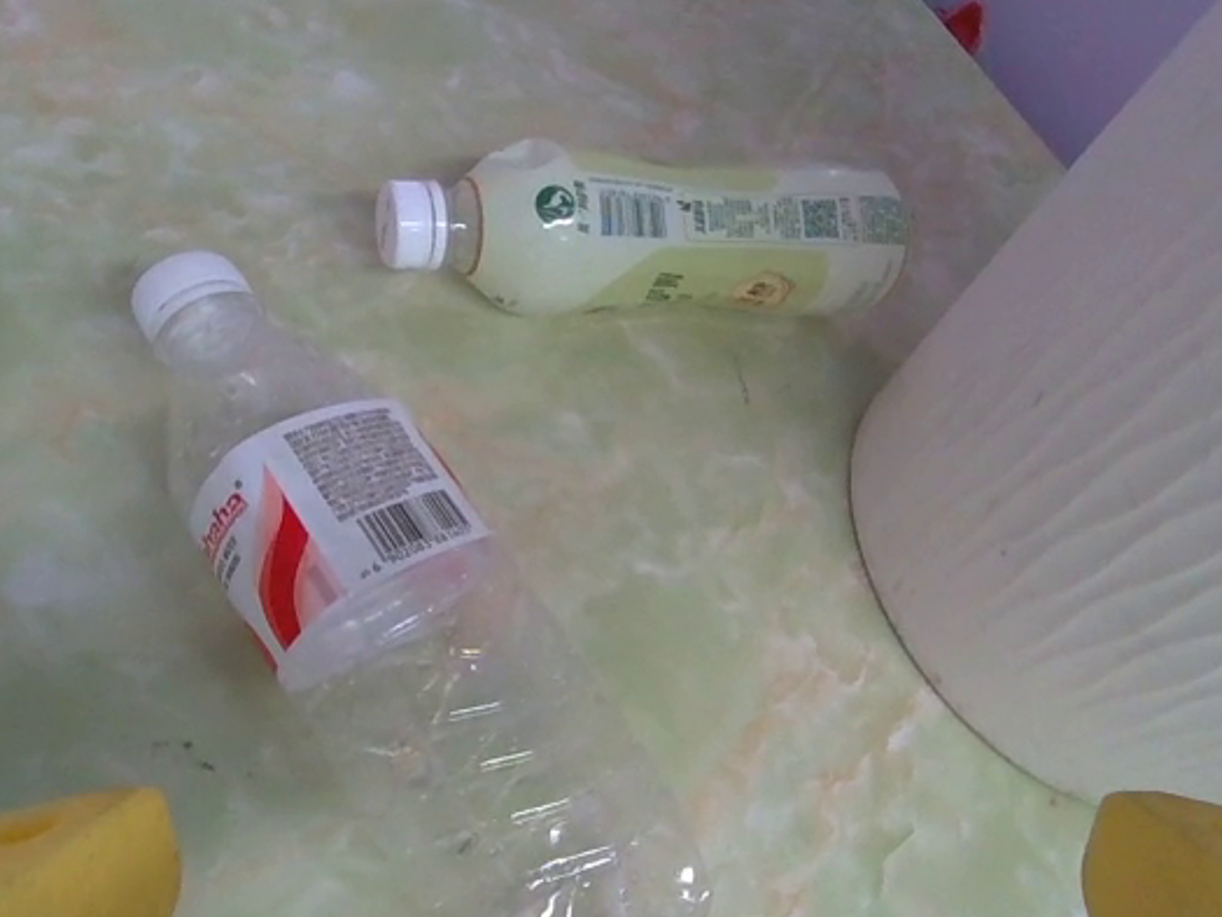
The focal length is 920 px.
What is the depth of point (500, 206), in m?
0.312
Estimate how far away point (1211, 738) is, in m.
0.285
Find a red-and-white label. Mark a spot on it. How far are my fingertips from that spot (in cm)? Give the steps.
Where the fingertips would meet: pixel (628, 780), depth ≈ 9.5 cm
Red-and-white label: pixel (325, 505), depth ≈ 22.0 cm
Ahead = object depth - fingertip depth = 22.0 - 9.5 = 12.5 cm
Right of the fingertips ≈ -7.2 cm
Down from the fingertips ≈ -2.7 cm
Straight-line distance = √(ahead² + right² + down²) = √(12.5² + (-7.2)² + (-2.7)²) = 14.7 cm
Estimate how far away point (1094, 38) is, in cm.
63.8
